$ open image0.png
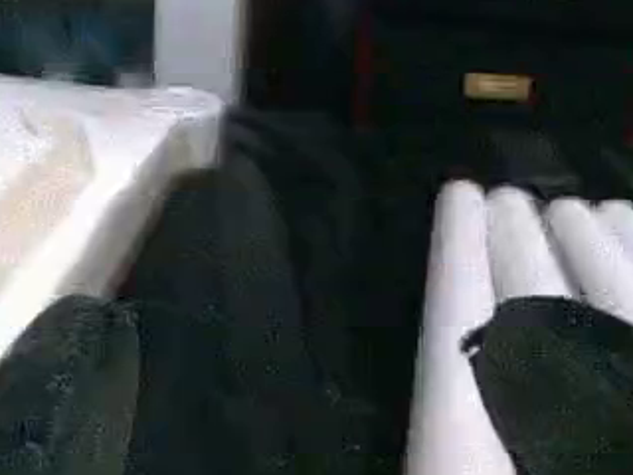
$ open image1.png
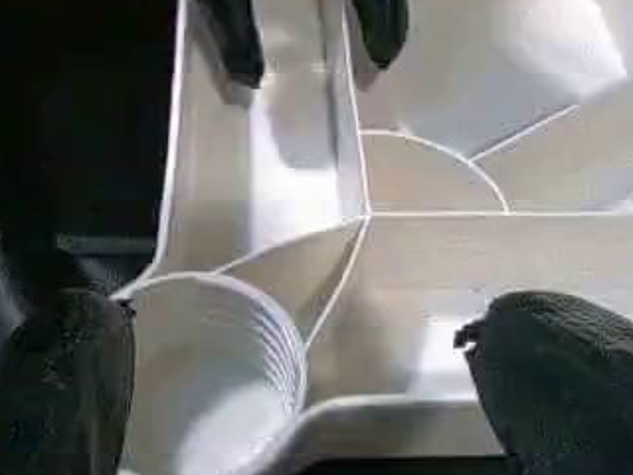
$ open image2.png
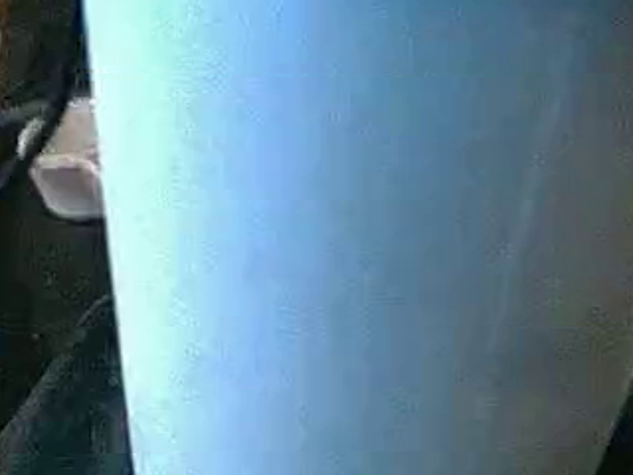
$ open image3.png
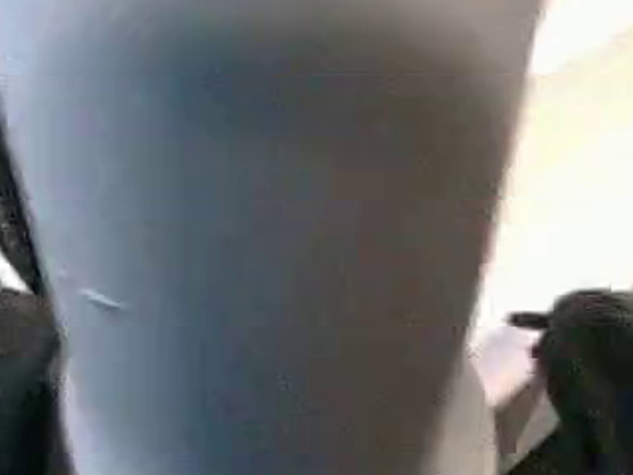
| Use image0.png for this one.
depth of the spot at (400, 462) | 249 mm |
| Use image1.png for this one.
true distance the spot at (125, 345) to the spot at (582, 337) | 52 mm |
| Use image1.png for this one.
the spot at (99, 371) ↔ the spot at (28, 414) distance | 13 mm |
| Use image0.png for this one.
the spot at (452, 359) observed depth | 259 mm |
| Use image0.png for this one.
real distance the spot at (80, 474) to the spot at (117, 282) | 264 mm |
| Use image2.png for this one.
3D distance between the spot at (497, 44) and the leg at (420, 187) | 9 mm |
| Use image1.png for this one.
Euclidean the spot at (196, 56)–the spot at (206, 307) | 107 mm |
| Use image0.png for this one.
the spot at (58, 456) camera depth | 68 mm |
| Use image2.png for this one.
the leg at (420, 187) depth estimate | 46 mm |
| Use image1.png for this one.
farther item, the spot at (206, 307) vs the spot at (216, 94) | the spot at (216, 94) |
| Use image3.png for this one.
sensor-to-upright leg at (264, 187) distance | 47 mm |
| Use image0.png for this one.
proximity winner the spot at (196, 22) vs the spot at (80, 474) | the spot at (80, 474) |
